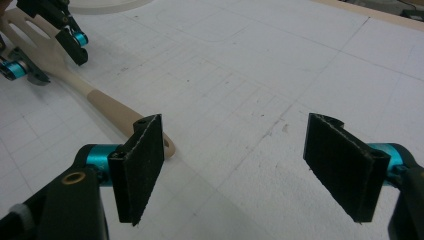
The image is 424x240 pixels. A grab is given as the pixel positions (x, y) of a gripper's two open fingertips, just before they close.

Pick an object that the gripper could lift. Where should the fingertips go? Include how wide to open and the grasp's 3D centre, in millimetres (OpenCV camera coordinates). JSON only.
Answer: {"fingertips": [[90, 120], [123, 96]], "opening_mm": 40, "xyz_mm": [-106, -12, 220]}

